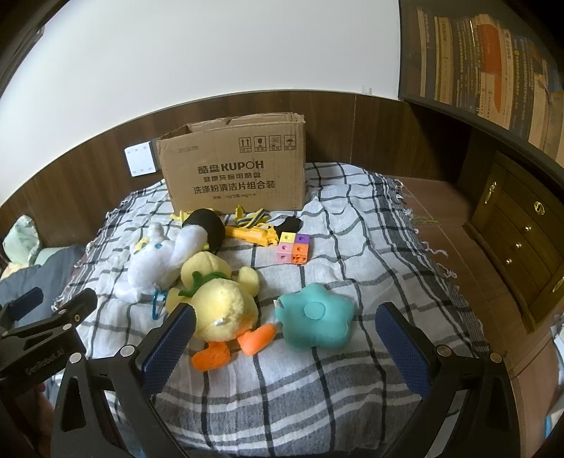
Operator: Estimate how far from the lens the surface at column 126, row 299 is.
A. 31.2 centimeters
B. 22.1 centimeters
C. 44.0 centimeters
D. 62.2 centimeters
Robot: B.
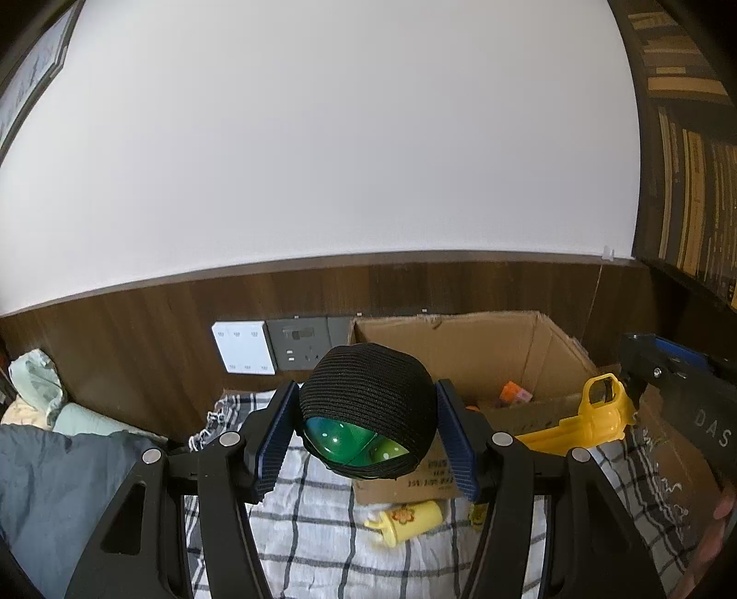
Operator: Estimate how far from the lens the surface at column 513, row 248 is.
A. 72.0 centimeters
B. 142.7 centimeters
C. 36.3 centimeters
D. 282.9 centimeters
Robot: C.
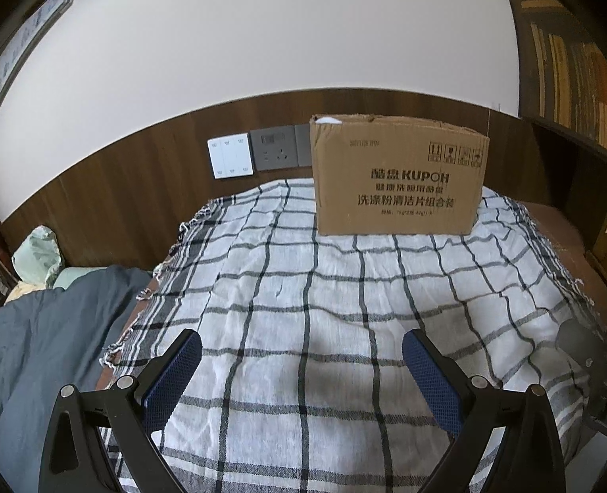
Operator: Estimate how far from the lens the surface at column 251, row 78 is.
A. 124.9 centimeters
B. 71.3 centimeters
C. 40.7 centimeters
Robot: C.
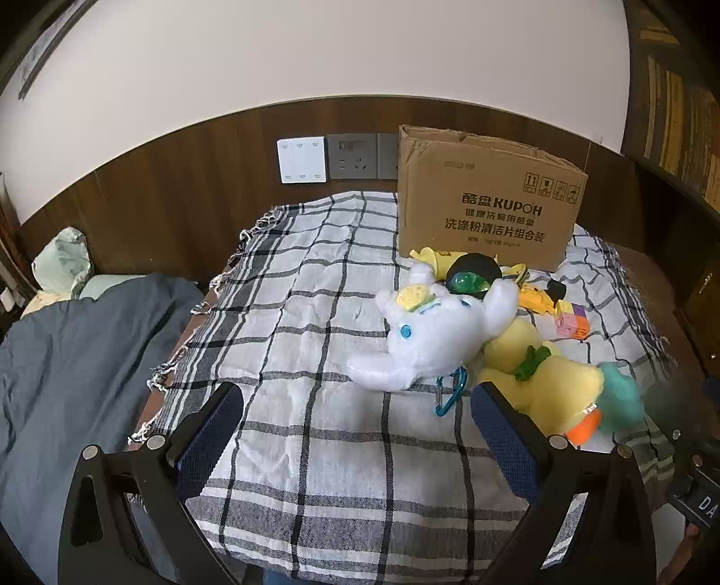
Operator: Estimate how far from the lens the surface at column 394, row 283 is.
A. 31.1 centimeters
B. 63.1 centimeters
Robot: A.
